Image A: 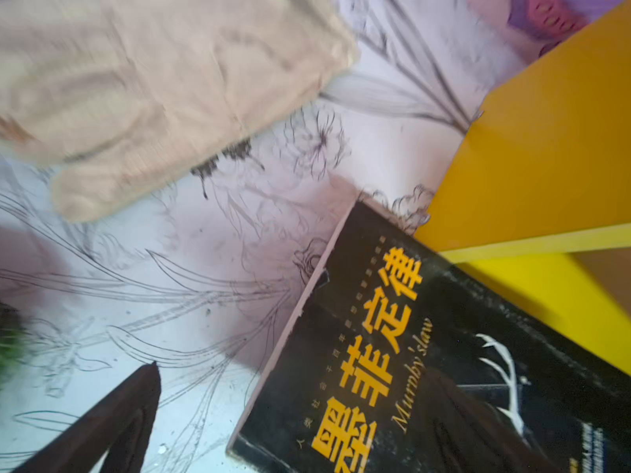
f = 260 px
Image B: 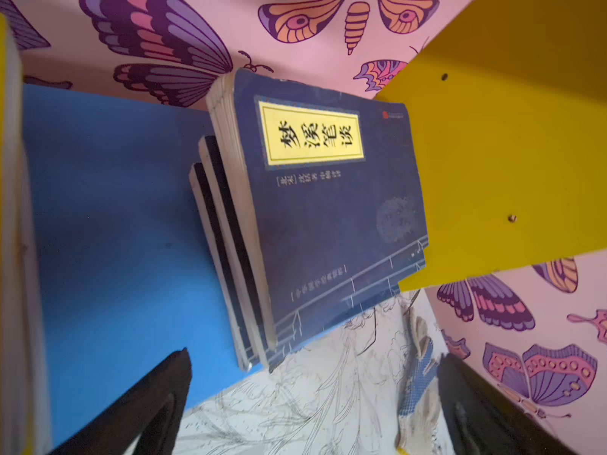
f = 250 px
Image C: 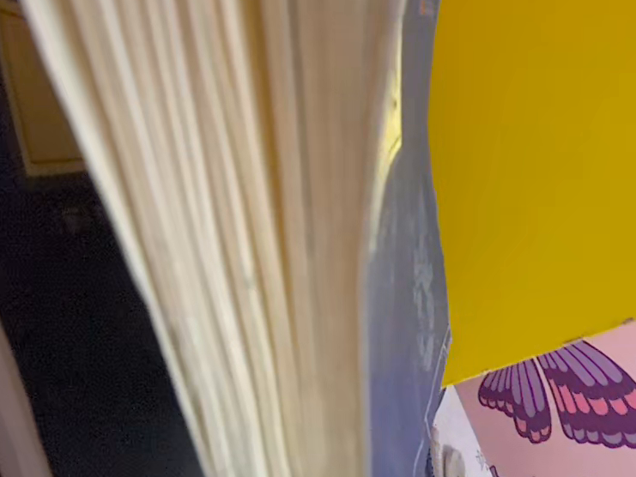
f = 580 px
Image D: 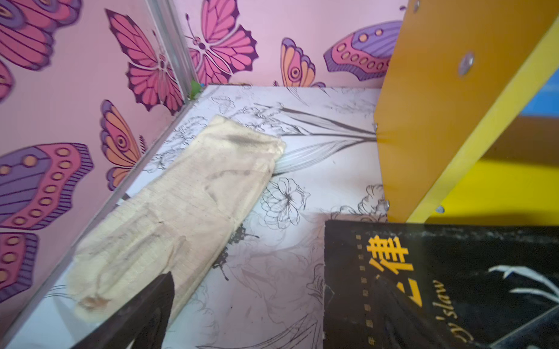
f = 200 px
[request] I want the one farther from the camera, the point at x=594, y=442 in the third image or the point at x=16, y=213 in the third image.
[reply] point at x=594, y=442 in the third image
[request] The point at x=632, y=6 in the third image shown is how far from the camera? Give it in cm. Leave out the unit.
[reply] 20.3
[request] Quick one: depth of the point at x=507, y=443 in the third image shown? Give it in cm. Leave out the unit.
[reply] 61.6
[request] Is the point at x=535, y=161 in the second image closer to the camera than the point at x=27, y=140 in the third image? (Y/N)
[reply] N.
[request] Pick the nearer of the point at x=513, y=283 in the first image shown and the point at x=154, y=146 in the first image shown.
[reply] point at x=154, y=146 in the first image shown
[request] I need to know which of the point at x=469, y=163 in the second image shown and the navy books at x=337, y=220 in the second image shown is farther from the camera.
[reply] point at x=469, y=163 in the second image shown
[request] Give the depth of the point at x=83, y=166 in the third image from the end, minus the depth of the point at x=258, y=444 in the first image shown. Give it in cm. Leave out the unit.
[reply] 4.4
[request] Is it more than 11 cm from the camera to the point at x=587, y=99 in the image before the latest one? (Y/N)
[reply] Y.
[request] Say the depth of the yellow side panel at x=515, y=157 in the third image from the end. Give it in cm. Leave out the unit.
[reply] 18.9
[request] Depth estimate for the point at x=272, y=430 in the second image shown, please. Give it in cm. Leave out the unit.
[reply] 30.6
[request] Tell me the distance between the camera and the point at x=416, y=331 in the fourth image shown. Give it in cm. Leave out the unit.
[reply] 7.1
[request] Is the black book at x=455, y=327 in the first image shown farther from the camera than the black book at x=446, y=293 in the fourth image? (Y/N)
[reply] Y.
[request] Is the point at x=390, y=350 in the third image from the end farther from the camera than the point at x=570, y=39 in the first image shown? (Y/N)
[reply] Y.
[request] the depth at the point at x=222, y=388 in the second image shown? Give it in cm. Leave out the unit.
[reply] 16.6
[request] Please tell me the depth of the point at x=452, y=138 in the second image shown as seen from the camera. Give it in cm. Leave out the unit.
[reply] 22.2
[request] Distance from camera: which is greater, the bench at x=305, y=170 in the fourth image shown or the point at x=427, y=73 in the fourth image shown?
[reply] bench at x=305, y=170 in the fourth image shown
